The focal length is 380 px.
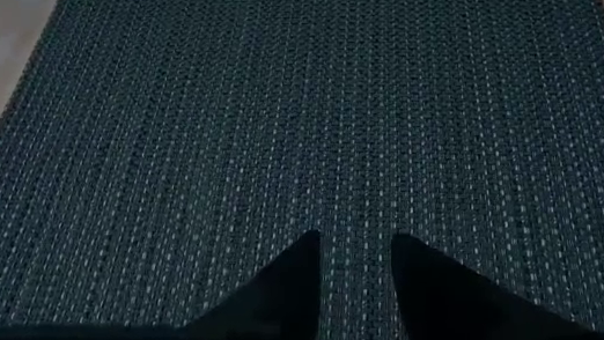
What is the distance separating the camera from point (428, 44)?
0.644 ft

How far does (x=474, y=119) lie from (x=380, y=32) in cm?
7.0

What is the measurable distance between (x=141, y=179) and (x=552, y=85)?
8.08 inches

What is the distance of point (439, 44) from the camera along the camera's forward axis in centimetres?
19.5

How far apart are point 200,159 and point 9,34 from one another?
16.8 cm

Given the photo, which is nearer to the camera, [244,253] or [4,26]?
[244,253]

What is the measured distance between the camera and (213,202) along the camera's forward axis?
0.577ft

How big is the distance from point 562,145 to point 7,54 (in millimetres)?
311

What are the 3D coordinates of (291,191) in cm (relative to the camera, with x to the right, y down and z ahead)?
(-0.5, 1.0, 16.9)

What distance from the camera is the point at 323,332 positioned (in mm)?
141

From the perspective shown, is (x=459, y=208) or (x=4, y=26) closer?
(x=459, y=208)

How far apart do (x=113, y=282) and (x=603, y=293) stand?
0.663 feet

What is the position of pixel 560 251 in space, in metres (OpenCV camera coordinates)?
(0.104, 0.033, 0.143)

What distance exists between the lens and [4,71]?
0.756ft

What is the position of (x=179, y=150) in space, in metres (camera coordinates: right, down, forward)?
(-0.060, -0.009, 0.187)

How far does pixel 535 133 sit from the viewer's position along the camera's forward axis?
0.548 ft

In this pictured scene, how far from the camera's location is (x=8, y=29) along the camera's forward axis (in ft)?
0.812

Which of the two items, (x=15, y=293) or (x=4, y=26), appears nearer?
(x=15, y=293)

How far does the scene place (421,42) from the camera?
0.198 metres

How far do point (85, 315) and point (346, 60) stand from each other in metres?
0.172

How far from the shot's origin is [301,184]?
6.69 inches
